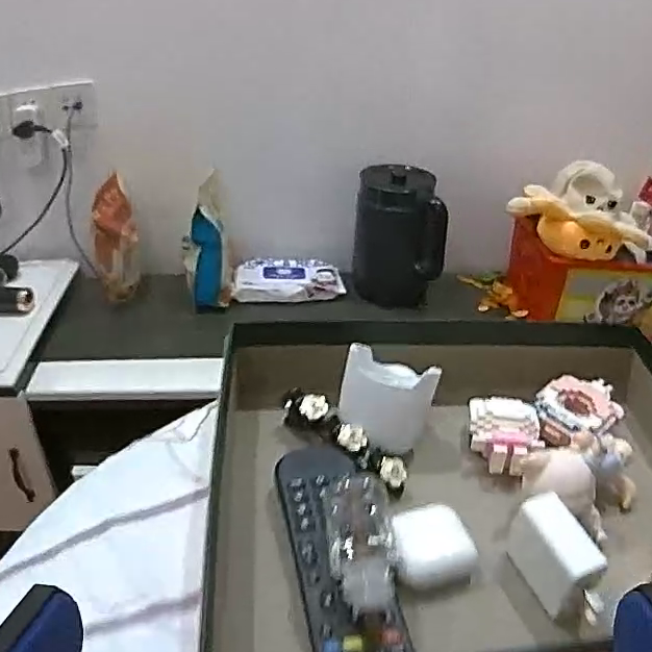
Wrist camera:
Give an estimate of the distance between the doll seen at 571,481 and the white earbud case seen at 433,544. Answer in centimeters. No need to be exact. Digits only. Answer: 8
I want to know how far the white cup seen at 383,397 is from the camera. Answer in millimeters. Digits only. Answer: 357
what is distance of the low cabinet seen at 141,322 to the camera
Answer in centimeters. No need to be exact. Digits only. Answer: 105
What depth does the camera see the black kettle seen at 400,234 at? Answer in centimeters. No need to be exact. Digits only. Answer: 103
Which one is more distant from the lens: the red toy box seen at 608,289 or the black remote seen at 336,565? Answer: red toy box
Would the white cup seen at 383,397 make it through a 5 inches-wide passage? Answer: Yep
